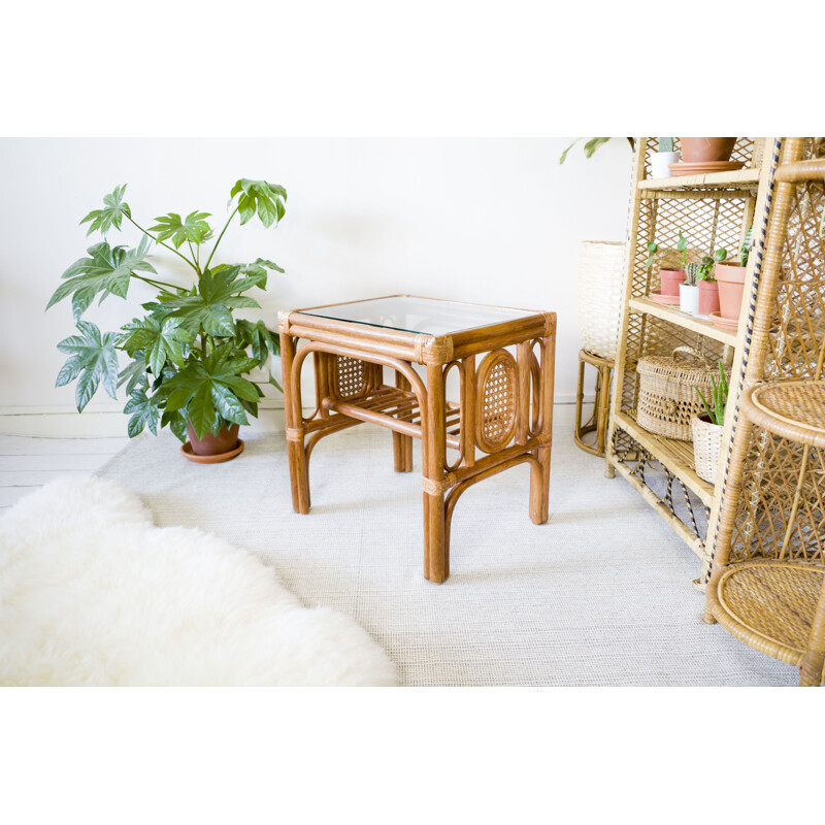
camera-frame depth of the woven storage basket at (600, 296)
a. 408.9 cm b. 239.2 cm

b. 239.2 cm

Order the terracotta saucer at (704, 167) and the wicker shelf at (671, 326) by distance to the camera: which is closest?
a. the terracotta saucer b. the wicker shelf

a. the terracotta saucer

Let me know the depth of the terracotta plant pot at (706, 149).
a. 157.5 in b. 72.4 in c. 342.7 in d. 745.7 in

b. 72.4 in

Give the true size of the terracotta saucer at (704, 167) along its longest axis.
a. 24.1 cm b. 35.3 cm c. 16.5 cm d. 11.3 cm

c. 16.5 cm

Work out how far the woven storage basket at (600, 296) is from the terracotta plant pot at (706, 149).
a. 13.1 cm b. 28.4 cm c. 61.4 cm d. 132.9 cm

c. 61.4 cm

